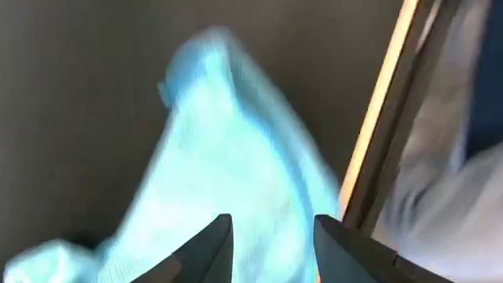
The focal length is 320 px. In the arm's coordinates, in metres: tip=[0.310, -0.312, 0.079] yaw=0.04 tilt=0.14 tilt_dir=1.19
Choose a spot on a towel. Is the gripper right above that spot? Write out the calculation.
Towel: pixel (213, 169)
Spot straight below the gripper: (257, 179)
Gap right in the image ≈ -0.025 m
Gap up in the image ≈ 0.005 m
Image right, in the arm's axes = (cos(yaw), sin(yaw)) = (cos(0.04), sin(0.04)) = (0.999, 0.040)
Image up, in the arm's axes = (-sin(yaw), cos(yaw)) = (-0.040, 0.999)
Move = gap right × image right + gap up × image up = -0.025 × (0.999, 0.040) + 0.005 × (-0.040, 0.999) = (-0.025, 0.004) m
Target = tip + move = (0.310, -0.312) + (-0.025, 0.004) = (0.285, -0.308) m
Distance to move = √((-0.025)² + 0.004²) = 0.025 m
Lined up (within 0.02 m)? 0.025 ≥ 0.02, so no
